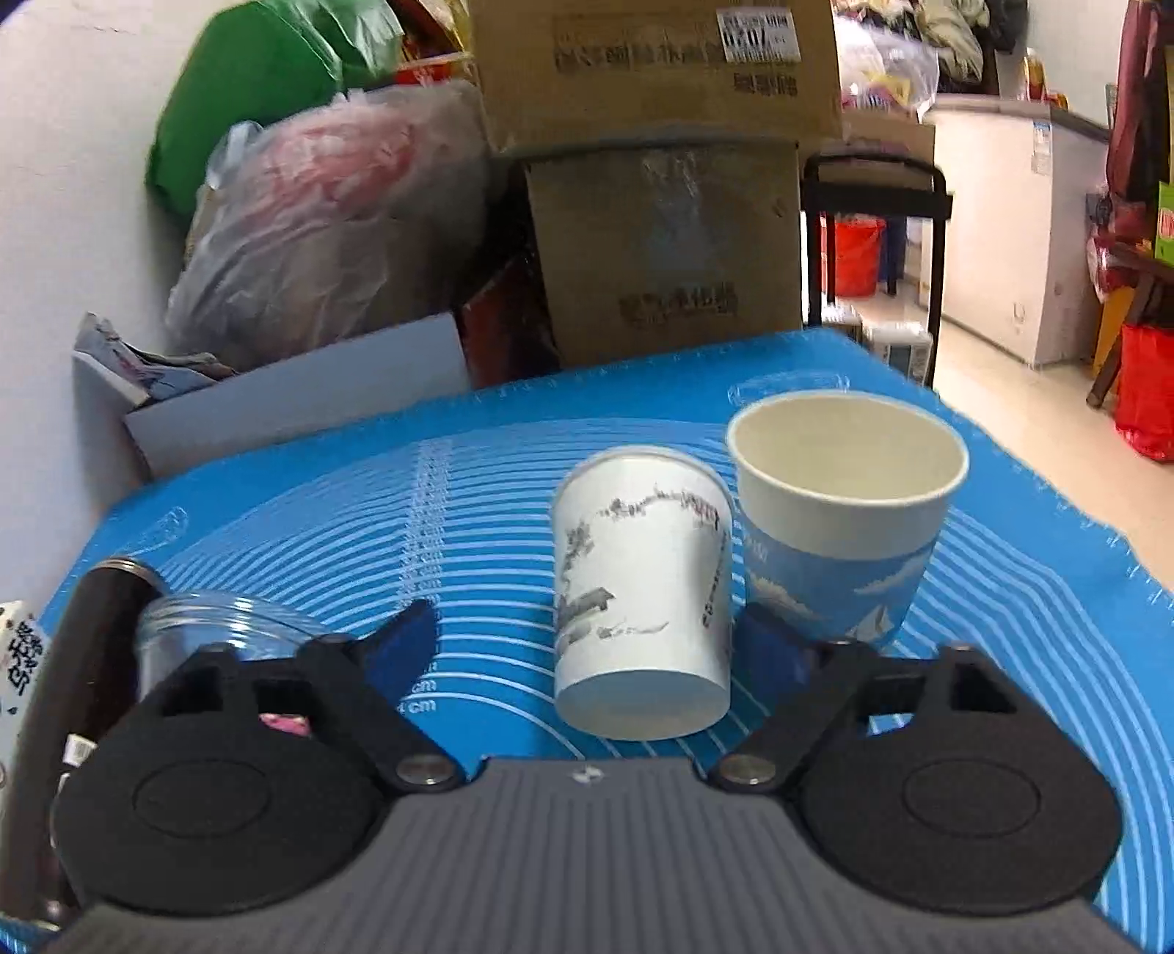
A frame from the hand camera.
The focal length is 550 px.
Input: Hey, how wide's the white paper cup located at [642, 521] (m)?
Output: 0.052 m.
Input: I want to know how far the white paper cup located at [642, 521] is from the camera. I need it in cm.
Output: 16.4 cm.
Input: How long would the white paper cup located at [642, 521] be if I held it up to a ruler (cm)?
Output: 9.5 cm.
